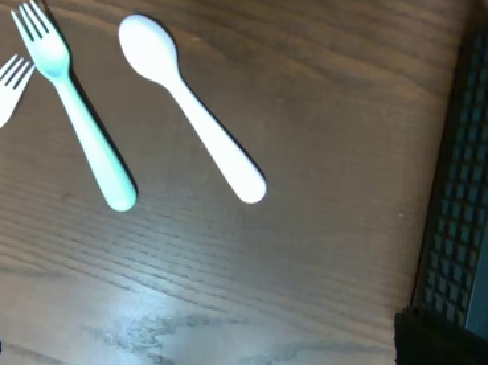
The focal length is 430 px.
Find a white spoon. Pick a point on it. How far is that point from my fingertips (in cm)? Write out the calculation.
Where the fingertips would meet: at (187, 329), depth ≈ 9.5 cm
White spoon: at (191, 106), depth ≈ 30.9 cm
Forward = object depth - fingertip depth = 30.9 - 9.5 = 21.4 cm
Right of the fingertips ≈ 0.1 cm
Down from the fingertips ≈ -8.5 cm
Straight-line distance = sqrt(forward^2 + right^2 + down^2) = sqrt(21.4^2 + 0.1^2 + (-8.5)^2) = 23.0 cm
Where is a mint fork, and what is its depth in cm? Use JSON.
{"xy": [76, 111], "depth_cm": 31.0}
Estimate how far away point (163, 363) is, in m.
0.323
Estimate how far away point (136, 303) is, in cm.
32.1
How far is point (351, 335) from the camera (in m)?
0.316
